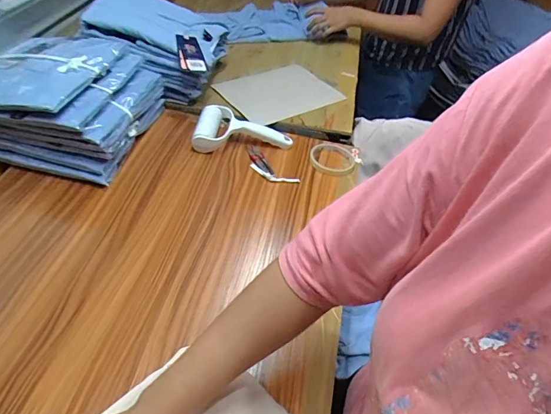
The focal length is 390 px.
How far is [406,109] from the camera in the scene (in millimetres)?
1311

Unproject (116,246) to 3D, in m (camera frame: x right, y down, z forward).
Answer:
(-0.244, 0.062, 0.592)

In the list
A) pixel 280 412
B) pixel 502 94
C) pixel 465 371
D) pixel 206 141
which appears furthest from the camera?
pixel 206 141

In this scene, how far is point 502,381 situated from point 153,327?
1.371 feet

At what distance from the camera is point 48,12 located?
84.9cm

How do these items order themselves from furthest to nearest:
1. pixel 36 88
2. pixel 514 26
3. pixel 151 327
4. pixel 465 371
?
pixel 514 26, pixel 36 88, pixel 151 327, pixel 465 371

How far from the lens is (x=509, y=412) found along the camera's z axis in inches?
7.60

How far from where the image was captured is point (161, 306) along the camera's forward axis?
0.526 meters

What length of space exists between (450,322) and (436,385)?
4.0 cm

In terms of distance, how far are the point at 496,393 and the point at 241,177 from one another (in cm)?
58.4

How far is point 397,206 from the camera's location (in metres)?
0.291

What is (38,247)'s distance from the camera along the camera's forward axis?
0.579m

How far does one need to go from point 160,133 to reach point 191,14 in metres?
0.324

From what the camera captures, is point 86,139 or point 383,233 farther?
point 86,139

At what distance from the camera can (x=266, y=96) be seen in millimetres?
952

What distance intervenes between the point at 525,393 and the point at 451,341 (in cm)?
4.0

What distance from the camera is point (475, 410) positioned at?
204 mm

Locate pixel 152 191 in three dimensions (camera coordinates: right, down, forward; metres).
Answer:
(-0.216, -0.026, 0.678)

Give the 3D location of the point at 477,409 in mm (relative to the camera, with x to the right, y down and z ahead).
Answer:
(106, 107, 203)

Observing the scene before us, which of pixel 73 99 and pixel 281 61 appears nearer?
pixel 73 99

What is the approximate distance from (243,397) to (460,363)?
27.6 cm

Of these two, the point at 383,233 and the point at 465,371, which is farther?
the point at 383,233

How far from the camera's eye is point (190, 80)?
2.688 ft
